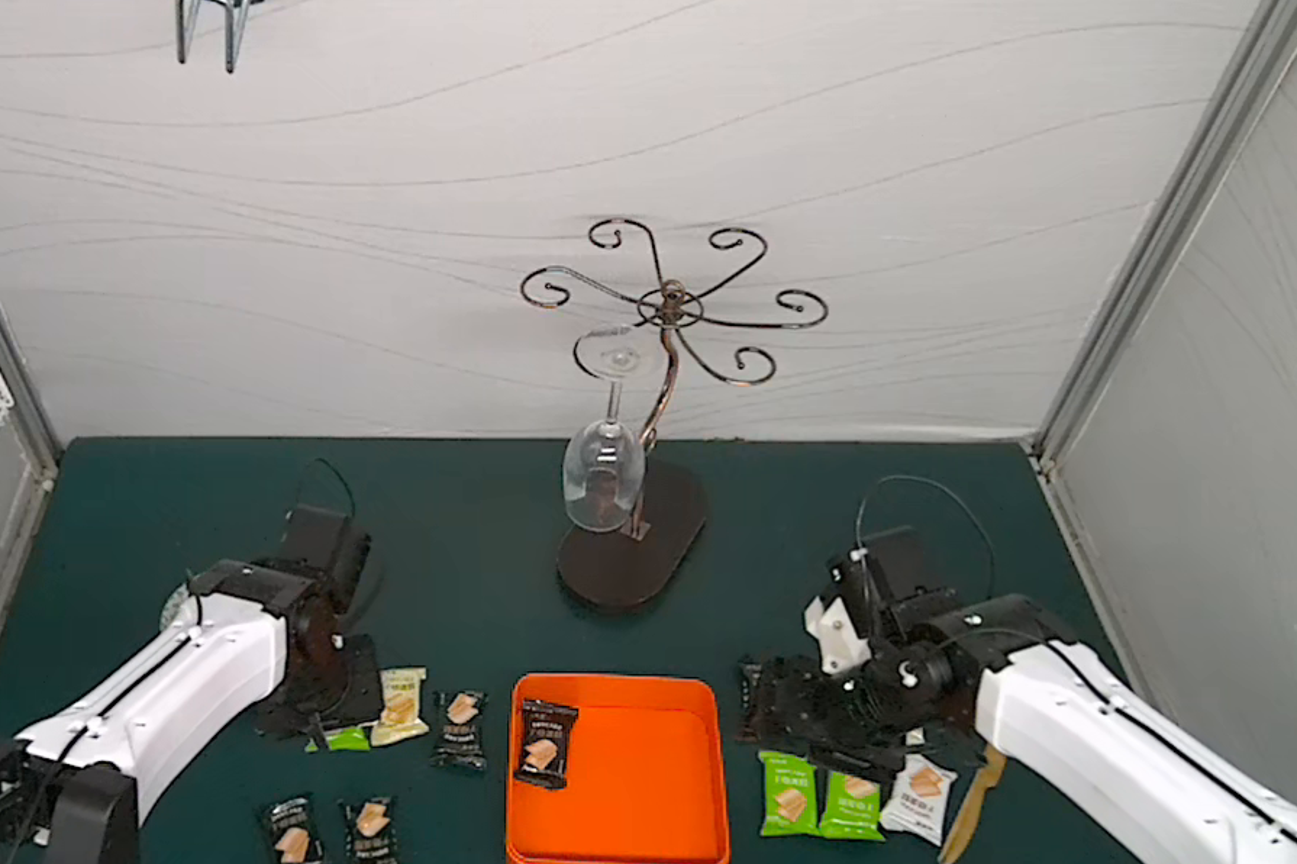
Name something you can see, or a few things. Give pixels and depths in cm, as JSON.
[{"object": "black cookie packet", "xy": [371, 861], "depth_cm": 90.3}, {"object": "black cookie packet in box", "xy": [297, 851], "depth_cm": 90.4}, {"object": "metal glass holder stand", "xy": [668, 518], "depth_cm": 114.4}, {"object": "clear wine glass", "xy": [605, 458], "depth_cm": 89.9}]
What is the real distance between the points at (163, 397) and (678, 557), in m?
0.604
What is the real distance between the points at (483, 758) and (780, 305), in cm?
47.9
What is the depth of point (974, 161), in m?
1.003
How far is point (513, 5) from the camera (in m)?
0.888
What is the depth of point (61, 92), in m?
0.942
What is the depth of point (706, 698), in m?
0.965
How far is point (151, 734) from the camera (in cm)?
52.8
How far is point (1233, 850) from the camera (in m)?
0.469
